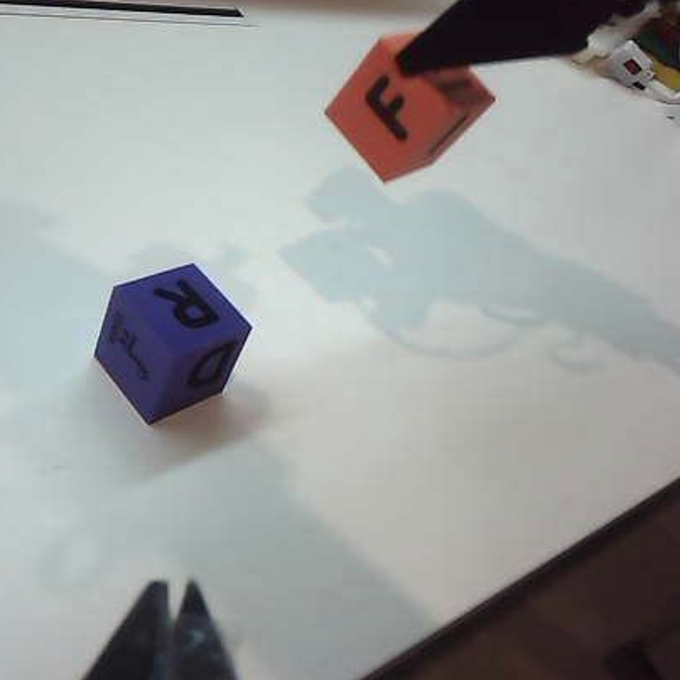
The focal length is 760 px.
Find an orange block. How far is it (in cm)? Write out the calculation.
Position in the image: (409, 103)
Edges: (361, 61), (447, 147)
Span in the image = sqrt((447 - 361)^2 + (147 - 61)^2) = 122 px
True span: about 5.8 cm
Depth = focal length * true span / span in the image = 760 * 5.8 / 122 = 36.1 cm
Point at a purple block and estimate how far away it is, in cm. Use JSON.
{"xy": [172, 340], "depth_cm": 35.4}
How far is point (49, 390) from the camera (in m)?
0.374
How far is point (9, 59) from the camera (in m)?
0.575
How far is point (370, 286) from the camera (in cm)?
52.2
